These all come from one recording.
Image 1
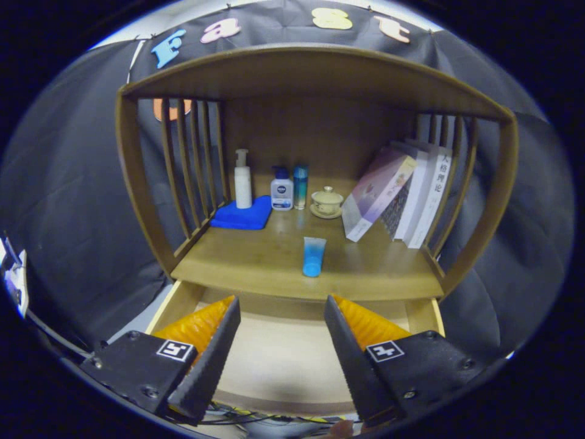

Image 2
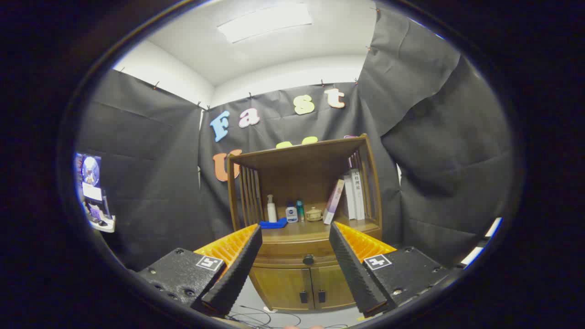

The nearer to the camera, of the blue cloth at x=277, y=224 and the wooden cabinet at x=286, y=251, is the wooden cabinet.
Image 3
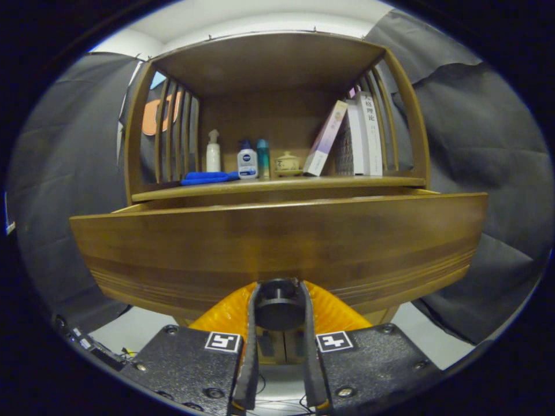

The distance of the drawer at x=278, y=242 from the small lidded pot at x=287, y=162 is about 41 cm.
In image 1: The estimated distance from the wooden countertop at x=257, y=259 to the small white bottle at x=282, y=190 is 23 cm.
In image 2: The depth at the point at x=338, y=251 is 11 cm.
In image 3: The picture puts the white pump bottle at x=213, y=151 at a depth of 54 cm.
